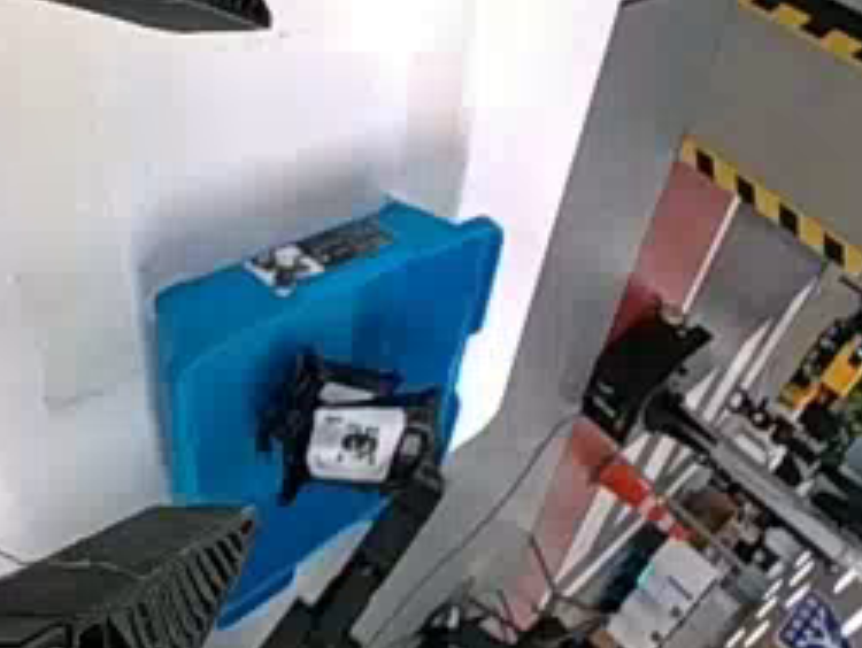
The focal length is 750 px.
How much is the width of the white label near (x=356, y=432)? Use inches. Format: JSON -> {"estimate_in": 2.2}
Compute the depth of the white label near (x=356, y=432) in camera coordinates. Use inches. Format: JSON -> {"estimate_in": 19.5}
